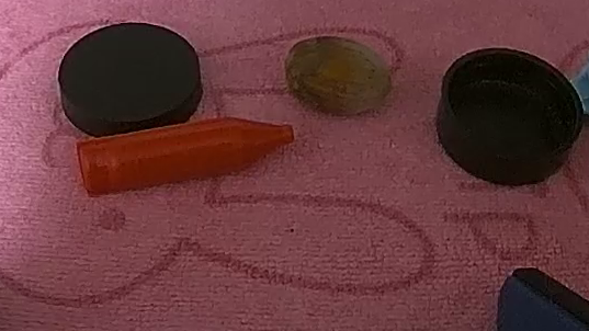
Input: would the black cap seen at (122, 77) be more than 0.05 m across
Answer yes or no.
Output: no
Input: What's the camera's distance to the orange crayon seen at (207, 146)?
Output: around 0.174 m
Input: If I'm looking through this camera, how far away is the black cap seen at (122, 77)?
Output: around 0.189 m
